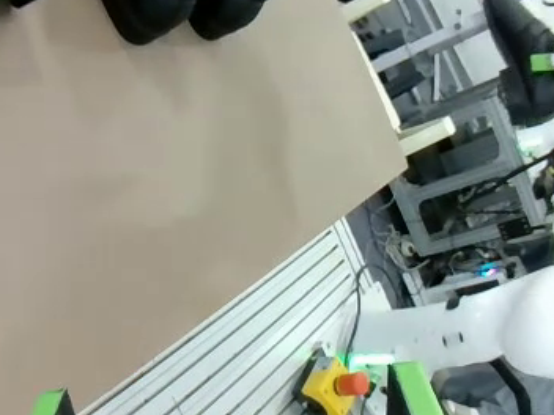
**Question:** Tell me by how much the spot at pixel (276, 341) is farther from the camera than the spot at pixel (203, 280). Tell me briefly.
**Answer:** It's 260 millimeters deeper.

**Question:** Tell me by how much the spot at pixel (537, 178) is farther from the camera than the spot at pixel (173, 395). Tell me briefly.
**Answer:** It's 1800 millimeters deeper.

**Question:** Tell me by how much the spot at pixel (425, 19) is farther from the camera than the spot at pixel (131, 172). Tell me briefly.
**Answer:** It's 3423 millimeters deeper.

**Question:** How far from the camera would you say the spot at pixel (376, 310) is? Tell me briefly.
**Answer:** I'd estimate 1006 millimeters.

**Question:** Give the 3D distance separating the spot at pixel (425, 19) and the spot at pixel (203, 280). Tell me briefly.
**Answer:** 3874 millimeters or so.

